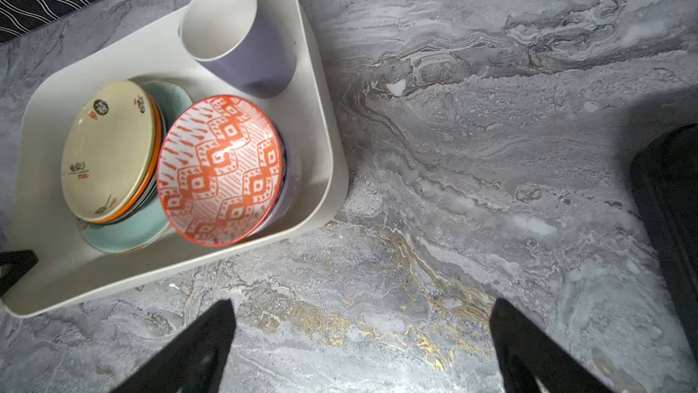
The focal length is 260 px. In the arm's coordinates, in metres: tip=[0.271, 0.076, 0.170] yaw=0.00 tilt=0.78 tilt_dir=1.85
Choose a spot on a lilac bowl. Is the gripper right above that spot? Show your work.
Lilac bowl: at (289, 184)
Going straight down, the gripper lands at: (404, 270)
Offset right in the picture: about -0.091 m
Offset up in the picture: about 0.070 m
Picture right, in the arm's axes = (cos(yaw), sin(yaw)) = (cos(0.00), sin(0.00)) = (1.000, 0.000)
Picture up, in the arm's axes = (-sin(yaw), cos(yaw)) = (0.000, 1.000)
Move = offset right * picture right + offset up * picture up = -0.091 * (1.000, 0.000) + 0.070 * (0.000, 1.000) = (-0.091, 0.070) m
Target = tip + move = (0.271, 0.076) + (-0.091, 0.070) = (0.180, 0.146) m
Distance to move = sqrt((-0.091)^2 + 0.070^2) = 0.115 m
Lined up (within 0.02 m)? 0.115 >= 0.02, so no
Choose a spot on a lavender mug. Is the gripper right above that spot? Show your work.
Lavender mug: at (243, 42)
Going straight down, the gripper lands at: (404, 270)
Offset right in the picture: about -0.126 m
Offset up in the picture: about 0.187 m
Picture right, in the arm's axes = (cos(yaw), sin(yaw)) = (cos(0.00), sin(0.00)) = (1.000, 0.000)
Picture up, in the arm's axes = (-sin(yaw), cos(yaw)) = (0.000, 1.000)
Move = offset right * picture right + offset up * picture up = -0.126 * (1.000, 0.000) + 0.187 * (0.000, 1.000) = (-0.126, 0.187) m
Target = tip + move = (0.271, 0.076) + (-0.126, 0.187) = (0.145, 0.263) m
Distance to move = sqrt((-0.126)^2 + 0.187^2) = 0.225 m
Lined up (within 0.02 m)? 0.225 >= 0.02, so no
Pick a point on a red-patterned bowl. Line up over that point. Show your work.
Red-patterned bowl: at (221, 167)
Going straight down, the gripper lands at: (404, 270)
Offset right in the picture: about -0.163 m
Offset up in the picture: about 0.089 m
Picture right, in the arm's axes = (cos(yaw), sin(yaw)) = (cos(0.00), sin(0.00)) = (1.000, 0.000)
Picture up, in the arm's axes = (-sin(yaw), cos(yaw)) = (0.000, 1.000)
Move = offset right * picture right + offset up * picture up = -0.163 * (1.000, 0.000) + 0.089 * (0.000, 1.000) = (-0.163, 0.089) m
Target = tip + move = (0.271, 0.076) + (-0.163, 0.089) = (0.108, 0.165) m
Distance to move = sqrt((-0.163)^2 + 0.089^2) = 0.186 m
Already lined up (within 0.02 m)? 0.186 >= 0.02, so no
